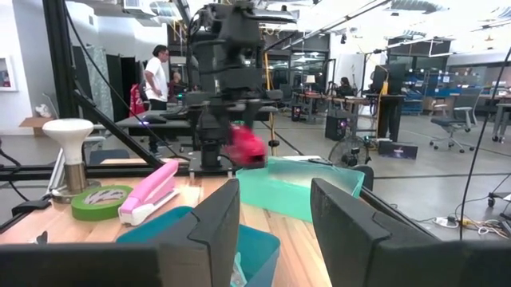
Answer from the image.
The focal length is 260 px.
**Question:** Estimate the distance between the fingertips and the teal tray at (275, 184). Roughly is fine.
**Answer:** Around 17 inches to the teal tray at (275, 184).

